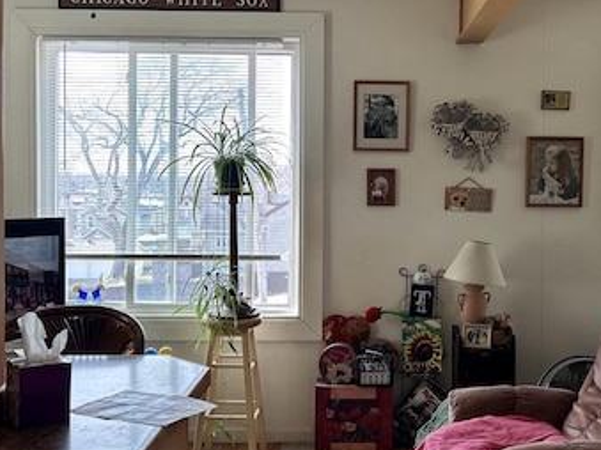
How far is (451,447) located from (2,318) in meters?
1.88

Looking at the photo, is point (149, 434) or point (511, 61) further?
point (511, 61)

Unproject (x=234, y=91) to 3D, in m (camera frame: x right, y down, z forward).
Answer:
(-0.36, -0.76, 4.43)

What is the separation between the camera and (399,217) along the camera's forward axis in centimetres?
433

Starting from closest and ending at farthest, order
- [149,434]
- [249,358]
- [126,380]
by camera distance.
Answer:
[149,434] → [126,380] → [249,358]

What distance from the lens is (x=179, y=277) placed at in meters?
4.49

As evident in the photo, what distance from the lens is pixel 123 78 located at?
14.6 ft

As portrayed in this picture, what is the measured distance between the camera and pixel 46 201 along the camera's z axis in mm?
4517

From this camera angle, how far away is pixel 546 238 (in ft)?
14.0

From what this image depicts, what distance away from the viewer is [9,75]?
4.43m

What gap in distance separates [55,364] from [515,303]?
316 cm

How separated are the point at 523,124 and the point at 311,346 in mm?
1724

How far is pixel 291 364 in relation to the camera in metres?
4.40

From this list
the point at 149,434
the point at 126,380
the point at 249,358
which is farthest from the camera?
the point at 249,358

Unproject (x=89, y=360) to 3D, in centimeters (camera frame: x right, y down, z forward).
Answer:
(-57, 37, 222)

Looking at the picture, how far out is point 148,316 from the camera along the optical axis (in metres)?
4.46

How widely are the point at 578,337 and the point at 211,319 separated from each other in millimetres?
2040

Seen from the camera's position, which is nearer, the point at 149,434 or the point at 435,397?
the point at 149,434

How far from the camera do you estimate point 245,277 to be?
176 inches

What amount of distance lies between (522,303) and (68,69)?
2860mm

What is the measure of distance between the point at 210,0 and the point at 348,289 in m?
1.77

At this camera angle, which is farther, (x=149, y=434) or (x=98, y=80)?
(x=98, y=80)

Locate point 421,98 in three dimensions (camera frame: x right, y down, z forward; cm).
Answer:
(68, -71, 429)
